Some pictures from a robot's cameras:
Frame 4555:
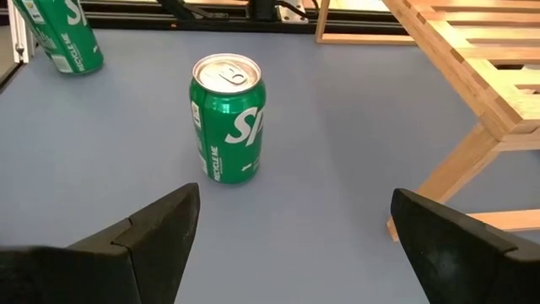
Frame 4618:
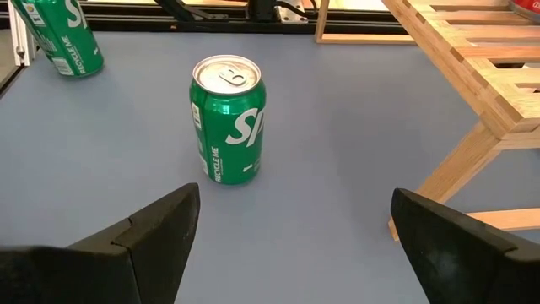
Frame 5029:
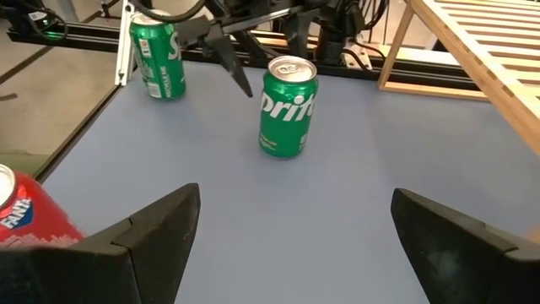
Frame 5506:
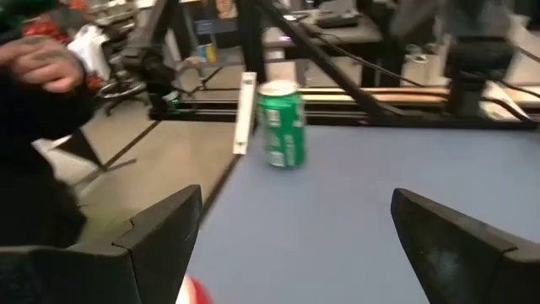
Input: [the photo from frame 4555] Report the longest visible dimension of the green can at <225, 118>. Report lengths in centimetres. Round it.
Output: Roughly 13 cm at its longest.
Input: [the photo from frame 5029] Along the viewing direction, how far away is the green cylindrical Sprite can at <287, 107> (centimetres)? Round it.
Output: Close to 32 cm.
